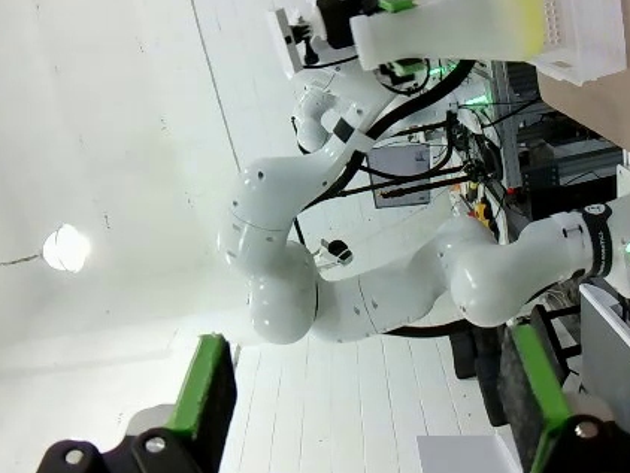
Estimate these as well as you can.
what depth is the spot at pixel [232, 103] at

4.4m

Which lies at the greater depth: the spot at pixel [73, 106] or the spot at pixel [42, 390]?

The spot at pixel [73, 106]

Please estimate how far the spot at pixel [232, 103] lies from the spot at pixel [42, 390].

2.8m

Out of the spot at pixel [153, 36] and the spot at pixel [472, 345], which one is the farther away?

The spot at pixel [153, 36]

I'm wondering how far the spot at pixel [75, 352] is from the spot at pixel [153, 36].

2.7m

the depth at the spot at pixel [254, 35]?

4.2m

The spot at pixel [75, 352] — depth?

4.2m

